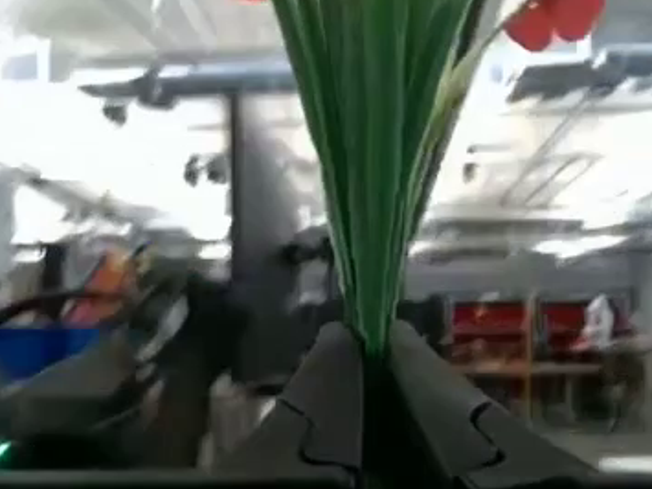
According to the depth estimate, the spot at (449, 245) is 14.0 ft from the camera.
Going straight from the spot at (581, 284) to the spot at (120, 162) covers 10.8 ft.
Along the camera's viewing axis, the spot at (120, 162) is 12.1 ft out.
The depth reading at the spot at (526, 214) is 13.9 ft.
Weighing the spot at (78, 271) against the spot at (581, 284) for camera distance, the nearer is the spot at (78, 271).
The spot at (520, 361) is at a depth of 13.6 ft.
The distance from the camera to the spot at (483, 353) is 13.6 ft.
